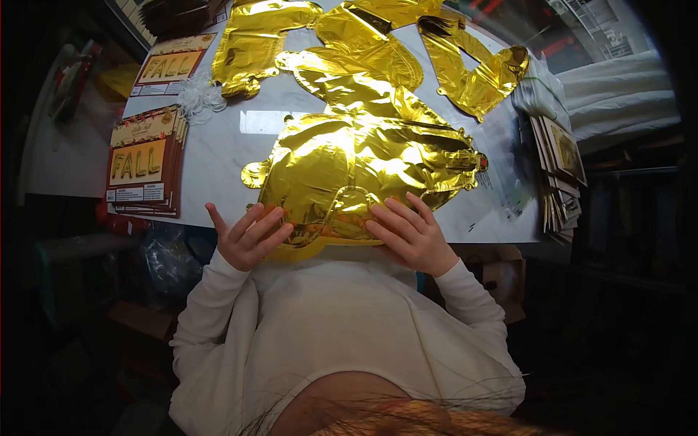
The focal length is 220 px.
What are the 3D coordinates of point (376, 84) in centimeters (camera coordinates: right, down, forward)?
(4.1, -22.1, 34.7)

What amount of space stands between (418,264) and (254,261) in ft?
0.81

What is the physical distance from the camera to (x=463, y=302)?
35.5 cm

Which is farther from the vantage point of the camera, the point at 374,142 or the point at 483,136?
the point at 483,136

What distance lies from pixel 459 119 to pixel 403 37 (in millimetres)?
220

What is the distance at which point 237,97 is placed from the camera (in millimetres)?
311

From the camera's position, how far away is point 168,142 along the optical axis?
0.885 feet

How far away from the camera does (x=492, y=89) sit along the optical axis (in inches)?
16.20

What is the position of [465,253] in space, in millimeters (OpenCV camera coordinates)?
(421, 162, 750)

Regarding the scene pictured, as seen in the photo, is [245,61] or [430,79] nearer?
[245,61]

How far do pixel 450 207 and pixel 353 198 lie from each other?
187 mm

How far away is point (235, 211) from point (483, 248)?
2.730ft

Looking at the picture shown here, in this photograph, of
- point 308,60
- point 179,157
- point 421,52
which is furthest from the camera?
point 421,52

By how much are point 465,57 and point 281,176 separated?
0.51 meters

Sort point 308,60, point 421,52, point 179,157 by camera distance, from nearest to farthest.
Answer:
point 179,157 < point 308,60 < point 421,52

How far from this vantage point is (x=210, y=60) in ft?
0.95

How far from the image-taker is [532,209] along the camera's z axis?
44.0cm

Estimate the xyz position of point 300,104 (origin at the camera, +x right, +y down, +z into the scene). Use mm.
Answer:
(-87, -178, 338)

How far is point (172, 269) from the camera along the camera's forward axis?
0.56 metres

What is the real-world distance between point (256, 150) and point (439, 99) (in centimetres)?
35.8

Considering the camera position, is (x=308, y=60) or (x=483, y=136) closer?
(x=308, y=60)

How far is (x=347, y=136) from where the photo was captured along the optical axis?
349mm

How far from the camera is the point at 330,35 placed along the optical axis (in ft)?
1.11
